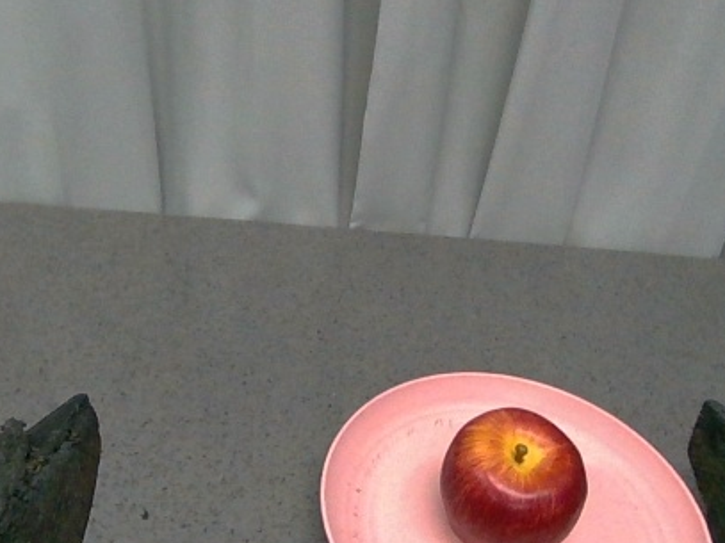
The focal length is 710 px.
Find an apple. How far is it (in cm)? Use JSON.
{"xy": [512, 478], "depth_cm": 37.7}
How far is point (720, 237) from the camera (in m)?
0.740
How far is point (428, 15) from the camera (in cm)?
62.5
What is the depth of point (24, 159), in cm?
74.3
